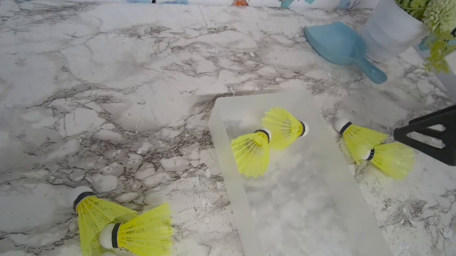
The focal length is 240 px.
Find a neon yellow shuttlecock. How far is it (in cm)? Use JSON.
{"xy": [287, 128], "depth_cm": 36.3}
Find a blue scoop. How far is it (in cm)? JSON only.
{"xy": [336, 41], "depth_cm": 55.6}
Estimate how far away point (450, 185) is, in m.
0.449
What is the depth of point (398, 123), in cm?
49.1
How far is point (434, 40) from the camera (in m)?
0.466
